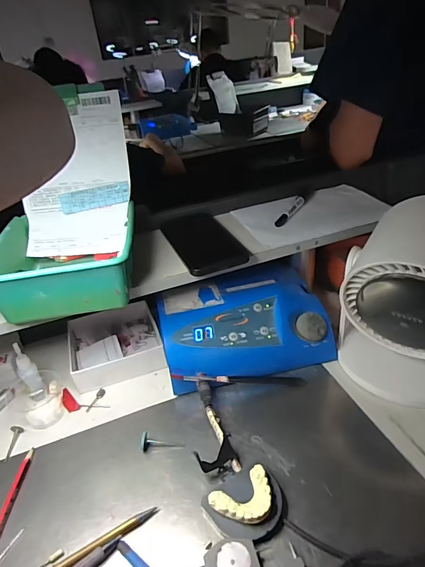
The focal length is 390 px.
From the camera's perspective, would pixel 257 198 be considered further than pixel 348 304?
Yes

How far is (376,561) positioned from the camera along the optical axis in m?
0.311

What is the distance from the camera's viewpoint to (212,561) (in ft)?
1.024

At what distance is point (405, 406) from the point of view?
450 mm

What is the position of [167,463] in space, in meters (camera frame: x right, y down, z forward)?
(-0.048, 0.194, 0.410)

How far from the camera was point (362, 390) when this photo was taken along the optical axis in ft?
1.561

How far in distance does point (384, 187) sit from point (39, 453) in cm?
67.7

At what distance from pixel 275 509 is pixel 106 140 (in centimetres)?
47.2

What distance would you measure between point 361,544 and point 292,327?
0.808 ft

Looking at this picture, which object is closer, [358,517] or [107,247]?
[358,517]

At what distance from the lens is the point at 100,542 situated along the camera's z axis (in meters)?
0.337

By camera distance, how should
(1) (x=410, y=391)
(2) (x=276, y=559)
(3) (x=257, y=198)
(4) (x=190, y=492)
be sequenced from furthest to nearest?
(3) (x=257, y=198)
(1) (x=410, y=391)
(4) (x=190, y=492)
(2) (x=276, y=559)

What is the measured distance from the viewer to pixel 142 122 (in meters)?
1.963

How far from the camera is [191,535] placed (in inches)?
13.60

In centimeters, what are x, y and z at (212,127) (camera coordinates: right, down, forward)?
(0.0, -77.1, 194.6)

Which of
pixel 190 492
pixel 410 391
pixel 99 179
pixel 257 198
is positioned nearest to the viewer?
pixel 190 492

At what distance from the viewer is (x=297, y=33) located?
187.4 cm

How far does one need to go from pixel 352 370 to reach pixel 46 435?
0.392 meters

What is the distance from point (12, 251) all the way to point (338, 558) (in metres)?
0.477

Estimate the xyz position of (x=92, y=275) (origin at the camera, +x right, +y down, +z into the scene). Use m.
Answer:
(-0.127, -0.008, 0.407)

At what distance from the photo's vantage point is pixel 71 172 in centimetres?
52.3

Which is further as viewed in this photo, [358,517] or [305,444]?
[305,444]

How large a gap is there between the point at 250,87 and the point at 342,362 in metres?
1.960
